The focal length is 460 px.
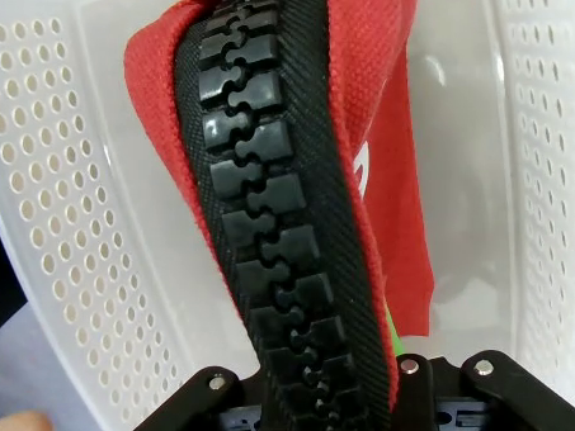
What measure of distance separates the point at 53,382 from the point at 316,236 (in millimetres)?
2125

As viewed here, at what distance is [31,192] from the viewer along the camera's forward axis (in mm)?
166

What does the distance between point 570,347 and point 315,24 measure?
0.158 meters

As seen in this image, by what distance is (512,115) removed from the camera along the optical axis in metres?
0.174

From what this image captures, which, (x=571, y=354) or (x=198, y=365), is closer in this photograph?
(x=571, y=354)

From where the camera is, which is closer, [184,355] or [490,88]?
[490,88]

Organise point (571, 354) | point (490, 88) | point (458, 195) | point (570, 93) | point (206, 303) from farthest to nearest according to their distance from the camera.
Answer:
point (206, 303) > point (458, 195) > point (490, 88) > point (571, 354) > point (570, 93)

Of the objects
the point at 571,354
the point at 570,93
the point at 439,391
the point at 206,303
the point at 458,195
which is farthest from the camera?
the point at 206,303

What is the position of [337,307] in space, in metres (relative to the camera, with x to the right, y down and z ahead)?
(0.007, 0.014, 0.070)

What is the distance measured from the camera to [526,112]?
16.2cm

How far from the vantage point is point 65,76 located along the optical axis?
0.600ft

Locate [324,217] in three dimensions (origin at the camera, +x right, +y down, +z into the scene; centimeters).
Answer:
(0.5, 0.0, 6.6)

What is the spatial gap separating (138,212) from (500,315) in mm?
189

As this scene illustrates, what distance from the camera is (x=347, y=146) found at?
66 mm

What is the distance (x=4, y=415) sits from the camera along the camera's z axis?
204.9 centimetres

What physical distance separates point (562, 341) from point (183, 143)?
167mm

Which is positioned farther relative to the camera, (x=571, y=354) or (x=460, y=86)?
(x=460, y=86)

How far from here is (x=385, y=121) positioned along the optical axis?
14.5cm

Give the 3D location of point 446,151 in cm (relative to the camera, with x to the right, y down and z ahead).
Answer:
(6.8, -2.7, 18.7)

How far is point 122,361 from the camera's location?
206 mm

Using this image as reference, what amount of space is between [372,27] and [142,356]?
0.201 meters

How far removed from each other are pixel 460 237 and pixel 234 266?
0.520 feet

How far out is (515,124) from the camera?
0.174 m
